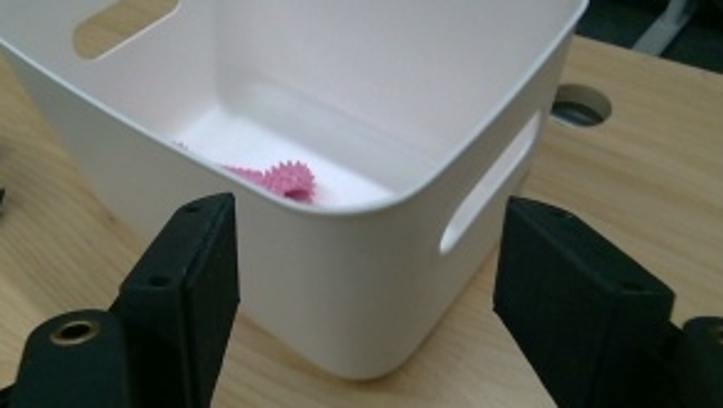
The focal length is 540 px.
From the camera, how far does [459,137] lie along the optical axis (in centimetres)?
34.9

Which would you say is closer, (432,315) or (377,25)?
(432,315)

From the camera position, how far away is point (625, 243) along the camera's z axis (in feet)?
1.08

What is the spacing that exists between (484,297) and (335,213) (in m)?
0.17

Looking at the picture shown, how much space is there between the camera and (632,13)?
5.257 feet

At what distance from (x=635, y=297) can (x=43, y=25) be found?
0.32m

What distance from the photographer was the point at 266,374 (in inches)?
10.99

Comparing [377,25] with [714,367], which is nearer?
[714,367]

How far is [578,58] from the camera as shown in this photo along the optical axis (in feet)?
1.45

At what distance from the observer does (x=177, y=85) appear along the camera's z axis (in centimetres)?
38.3

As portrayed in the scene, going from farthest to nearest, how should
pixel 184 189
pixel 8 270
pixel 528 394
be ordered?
pixel 8 270
pixel 528 394
pixel 184 189

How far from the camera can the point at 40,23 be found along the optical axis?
0.943 feet

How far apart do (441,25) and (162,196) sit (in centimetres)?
18.2

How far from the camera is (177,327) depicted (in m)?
0.07

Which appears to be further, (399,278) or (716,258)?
(716,258)

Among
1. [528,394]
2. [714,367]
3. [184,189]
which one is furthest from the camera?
[528,394]

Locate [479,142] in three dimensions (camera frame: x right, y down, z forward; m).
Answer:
(0.039, -0.020, 0.183)

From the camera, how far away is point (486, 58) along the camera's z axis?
0.993ft

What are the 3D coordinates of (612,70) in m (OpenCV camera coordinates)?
(0.193, -0.103, 0.432)

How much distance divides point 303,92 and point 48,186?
20.2 cm

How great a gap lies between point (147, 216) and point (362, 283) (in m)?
0.15

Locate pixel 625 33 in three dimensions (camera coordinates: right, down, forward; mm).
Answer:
(722, -470, 1545)
